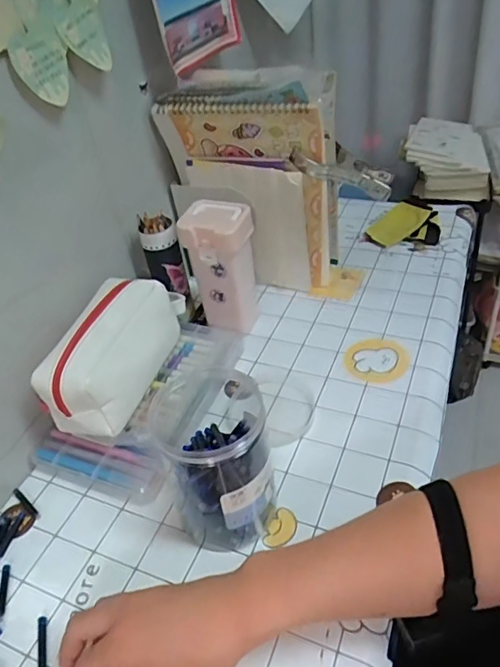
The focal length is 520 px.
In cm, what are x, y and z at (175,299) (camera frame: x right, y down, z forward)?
(-9.5, -4.4, 66.5)

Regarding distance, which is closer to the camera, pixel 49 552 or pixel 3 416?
pixel 49 552

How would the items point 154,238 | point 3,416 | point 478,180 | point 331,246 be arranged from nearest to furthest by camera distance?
1. point 3,416
2. point 154,238
3. point 331,246
4. point 478,180

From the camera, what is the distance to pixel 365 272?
818 mm

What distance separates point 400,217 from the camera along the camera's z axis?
90.4 centimetres

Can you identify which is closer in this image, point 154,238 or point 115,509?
point 115,509

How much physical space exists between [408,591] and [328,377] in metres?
0.322

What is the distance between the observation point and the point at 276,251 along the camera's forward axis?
774mm

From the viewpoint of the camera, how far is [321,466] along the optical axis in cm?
55.9

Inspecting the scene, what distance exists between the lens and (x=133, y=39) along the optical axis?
0.631m

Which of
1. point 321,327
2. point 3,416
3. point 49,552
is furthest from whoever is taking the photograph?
point 321,327

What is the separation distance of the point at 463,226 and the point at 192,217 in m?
0.517

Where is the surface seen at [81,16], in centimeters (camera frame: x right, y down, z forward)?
(-17.7, -33.2, 54.4)

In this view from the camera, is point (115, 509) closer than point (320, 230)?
Yes

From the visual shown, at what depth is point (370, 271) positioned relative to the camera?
0.815 meters

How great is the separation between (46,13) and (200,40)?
268mm

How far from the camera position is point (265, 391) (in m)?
0.649

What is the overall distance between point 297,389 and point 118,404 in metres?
0.228

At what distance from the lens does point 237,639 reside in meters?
0.361

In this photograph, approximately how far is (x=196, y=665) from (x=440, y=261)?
675 mm

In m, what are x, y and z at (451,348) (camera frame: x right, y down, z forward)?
(0.267, 0.020, 0.689)

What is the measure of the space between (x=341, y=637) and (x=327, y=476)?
15.6 centimetres

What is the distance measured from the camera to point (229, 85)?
64.7 cm
